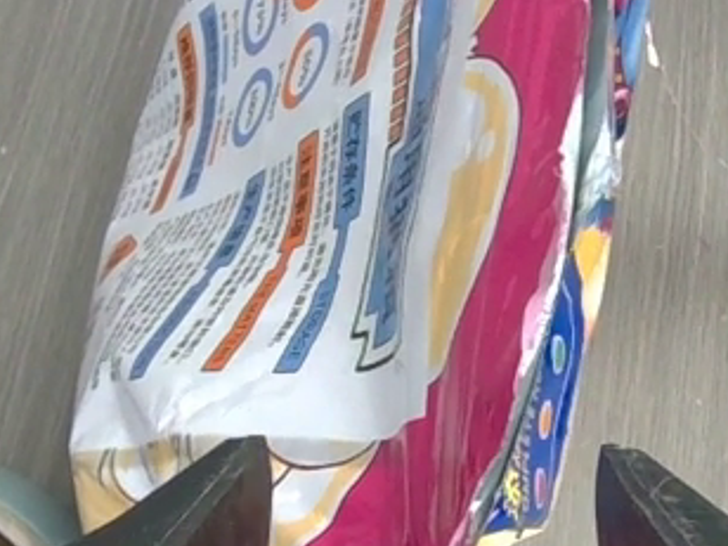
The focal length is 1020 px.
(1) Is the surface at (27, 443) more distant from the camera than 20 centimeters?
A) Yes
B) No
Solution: A
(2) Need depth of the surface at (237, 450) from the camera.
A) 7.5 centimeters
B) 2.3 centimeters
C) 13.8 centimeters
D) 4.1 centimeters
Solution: C
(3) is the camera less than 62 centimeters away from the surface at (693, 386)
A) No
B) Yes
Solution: B
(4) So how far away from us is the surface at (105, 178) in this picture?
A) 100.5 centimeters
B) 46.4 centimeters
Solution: B
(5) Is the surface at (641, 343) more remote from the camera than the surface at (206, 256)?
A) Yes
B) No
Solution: A
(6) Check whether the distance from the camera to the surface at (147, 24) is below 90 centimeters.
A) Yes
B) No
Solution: A
